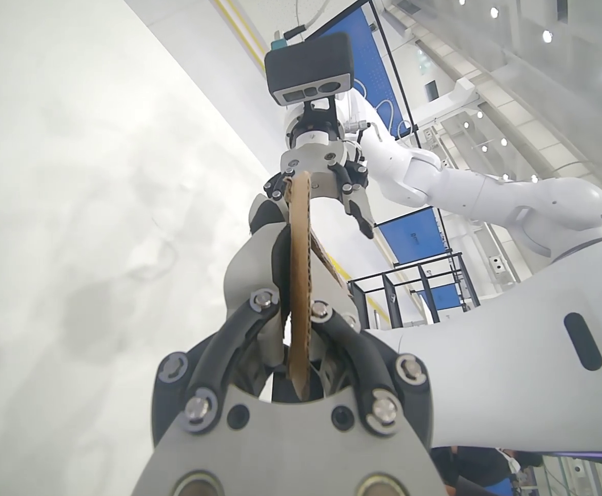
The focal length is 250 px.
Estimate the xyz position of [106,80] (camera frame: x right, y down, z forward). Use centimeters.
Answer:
(-27.4, -23.8, 31.4)

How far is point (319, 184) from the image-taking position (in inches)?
9.96

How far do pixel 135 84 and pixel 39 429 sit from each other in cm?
44.9

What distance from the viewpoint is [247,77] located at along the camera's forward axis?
2.095 meters

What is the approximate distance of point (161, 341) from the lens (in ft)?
0.947

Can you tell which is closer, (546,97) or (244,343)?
(244,343)

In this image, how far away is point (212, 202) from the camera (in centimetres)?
43.9

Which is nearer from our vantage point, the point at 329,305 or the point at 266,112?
the point at 329,305

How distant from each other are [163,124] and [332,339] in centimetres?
45.2

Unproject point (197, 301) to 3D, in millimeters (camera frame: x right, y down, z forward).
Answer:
(-152, 78, 353)

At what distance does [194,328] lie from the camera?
0.336m

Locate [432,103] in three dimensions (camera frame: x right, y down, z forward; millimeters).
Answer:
(2769, -3043, 5069)

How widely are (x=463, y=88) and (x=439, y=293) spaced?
13.950 feet

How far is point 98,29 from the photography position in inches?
12.53

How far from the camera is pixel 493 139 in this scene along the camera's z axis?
4.873m

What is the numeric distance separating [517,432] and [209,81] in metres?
2.108

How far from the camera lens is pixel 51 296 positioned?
0.679ft

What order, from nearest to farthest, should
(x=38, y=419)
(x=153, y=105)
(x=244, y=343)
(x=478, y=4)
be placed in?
(x=244, y=343)
(x=38, y=419)
(x=153, y=105)
(x=478, y=4)

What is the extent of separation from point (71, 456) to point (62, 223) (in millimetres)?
216

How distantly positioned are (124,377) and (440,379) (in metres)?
0.449

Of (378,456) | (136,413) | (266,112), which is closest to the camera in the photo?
(378,456)

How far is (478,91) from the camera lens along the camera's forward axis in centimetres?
470.1

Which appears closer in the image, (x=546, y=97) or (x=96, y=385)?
(x=96, y=385)
